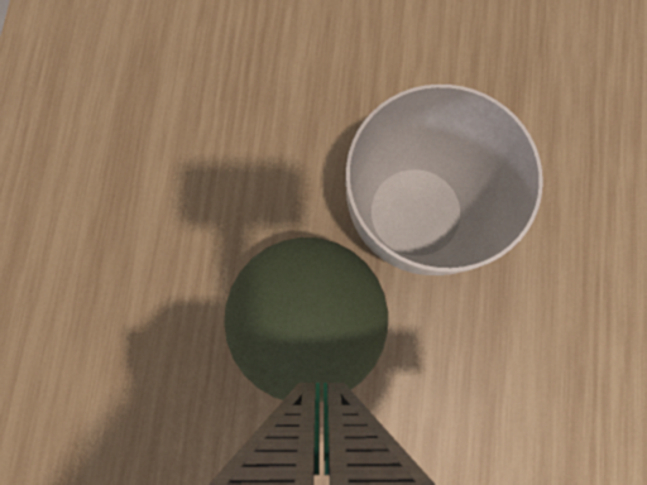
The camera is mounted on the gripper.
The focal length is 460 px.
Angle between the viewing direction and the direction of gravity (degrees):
10 degrees
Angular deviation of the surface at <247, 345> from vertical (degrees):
48 degrees
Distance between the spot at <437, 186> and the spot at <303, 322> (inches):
4 inches
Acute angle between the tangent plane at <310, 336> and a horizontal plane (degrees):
10 degrees
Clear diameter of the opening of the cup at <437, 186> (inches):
3 inches
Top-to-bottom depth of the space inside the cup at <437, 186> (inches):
2 inches
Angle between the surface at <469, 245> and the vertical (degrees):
20 degrees
